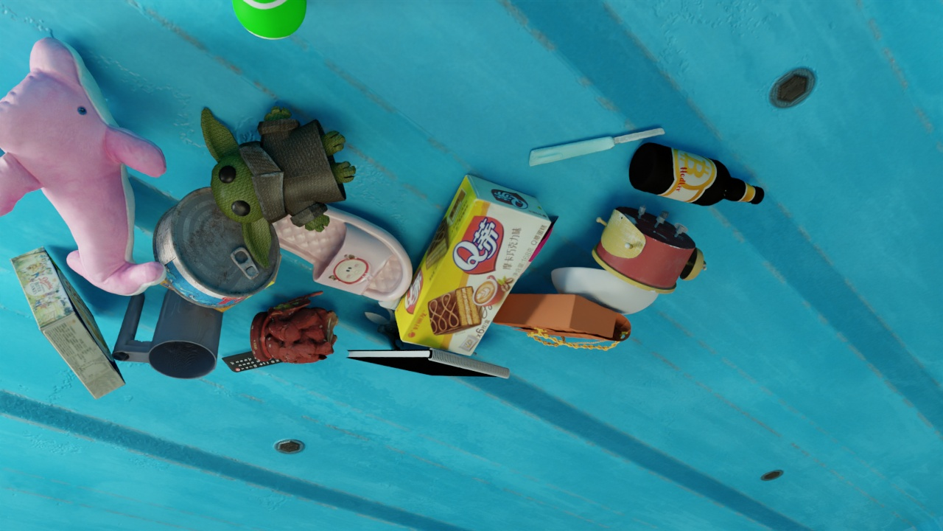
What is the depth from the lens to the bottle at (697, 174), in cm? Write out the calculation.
Edges: (629, 162), (764, 196)
True size parallel to the image plane ≈ 17.3 cm
Size in pixels = √((764 - 629)² + (196 - 162)²) = 139 px
Focal length ≈ 680 px
Distance = focal length · true size / size in pixels = 680 · 17.3 / 139 = 84.6 cm
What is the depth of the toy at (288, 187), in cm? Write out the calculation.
Edges: (268, 113), (267, 265)
True size parallel to the image plane ≈ 16.4 cm
Size in pixels = √((268 - 267)² + (265 - 113)²) = 152 px
Distance = focal length · true size / size in pixels = 680 · 16.4 / 152 = 73.4 cm
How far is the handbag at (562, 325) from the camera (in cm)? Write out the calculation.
Edges: (495, 316), (631, 328)
True size parallel to the image plane ≈ 19.2 cm
Size in pixels = √((631 - 495)² + (328 - 316)²) = 137 px
Distance = focal length · true size / size in pixels = 680 · 19.2 / 137 = 95.3 cm
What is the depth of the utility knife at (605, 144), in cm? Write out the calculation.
Edges: (528, 158), (664, 131)
True size parallel to the image plane ≈ 16.6 cm
Size in pixels = √((664 - 528)² + (158 - 131)²) = 139 px
Distance = focal length · true size / size in pixels = 680 · 16.6 / 139 = 81.2 cm
